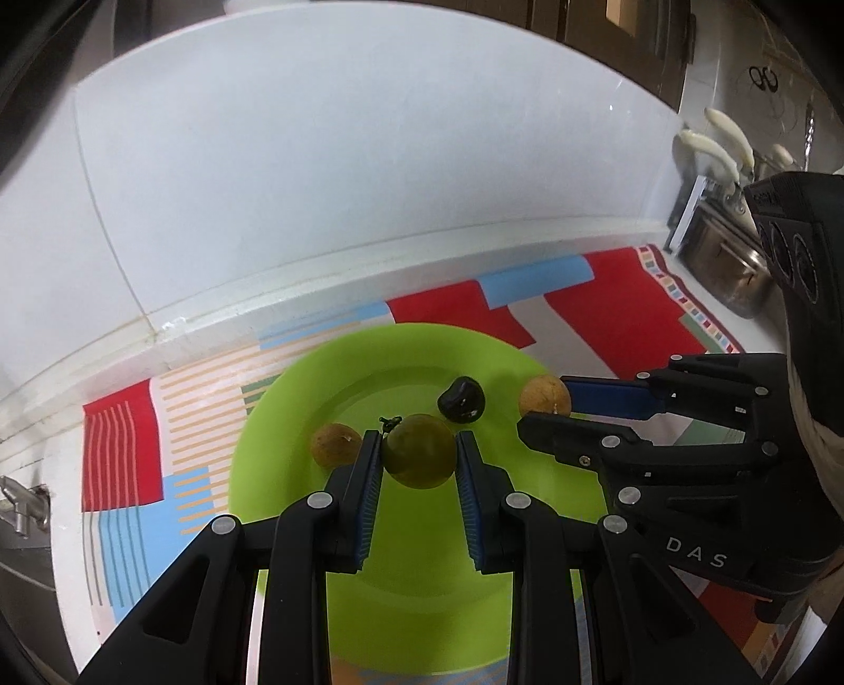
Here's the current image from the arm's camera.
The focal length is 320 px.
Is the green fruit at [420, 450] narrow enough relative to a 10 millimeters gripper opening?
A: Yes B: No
B
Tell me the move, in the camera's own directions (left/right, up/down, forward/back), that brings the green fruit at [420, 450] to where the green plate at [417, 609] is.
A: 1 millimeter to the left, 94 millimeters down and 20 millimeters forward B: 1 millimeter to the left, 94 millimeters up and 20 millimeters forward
A
